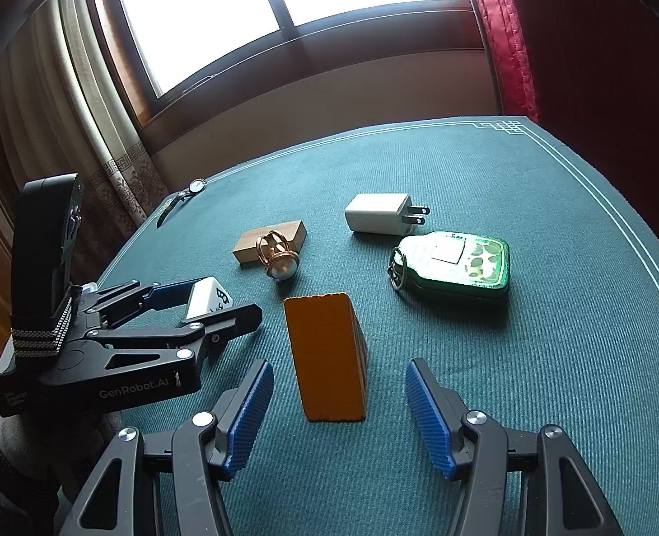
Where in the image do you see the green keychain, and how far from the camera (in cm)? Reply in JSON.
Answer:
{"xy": [457, 260], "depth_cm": 13.4}

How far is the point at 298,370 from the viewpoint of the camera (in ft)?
0.381

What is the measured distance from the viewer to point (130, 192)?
2.286 feet

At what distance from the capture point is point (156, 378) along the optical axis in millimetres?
92

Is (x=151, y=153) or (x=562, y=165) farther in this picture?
(x=151, y=153)

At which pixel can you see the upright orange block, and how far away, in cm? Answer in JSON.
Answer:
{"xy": [326, 358], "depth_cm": 11.3}

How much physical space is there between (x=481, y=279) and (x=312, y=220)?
6.28 inches

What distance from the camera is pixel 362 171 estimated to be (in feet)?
0.952

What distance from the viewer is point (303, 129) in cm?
66.2

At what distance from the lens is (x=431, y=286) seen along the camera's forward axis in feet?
0.437

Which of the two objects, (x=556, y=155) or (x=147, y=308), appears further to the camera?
(x=556, y=155)

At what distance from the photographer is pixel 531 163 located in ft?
0.722

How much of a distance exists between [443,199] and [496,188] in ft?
0.171

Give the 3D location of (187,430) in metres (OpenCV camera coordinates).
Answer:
(-0.043, 0.046, 0.064)

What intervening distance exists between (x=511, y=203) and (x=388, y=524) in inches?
8.95

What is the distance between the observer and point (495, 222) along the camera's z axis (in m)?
0.174

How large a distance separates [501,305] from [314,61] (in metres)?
0.682

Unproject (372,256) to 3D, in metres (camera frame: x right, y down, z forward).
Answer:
(0.029, -0.008, 0.185)

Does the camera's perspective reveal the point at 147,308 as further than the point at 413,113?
No
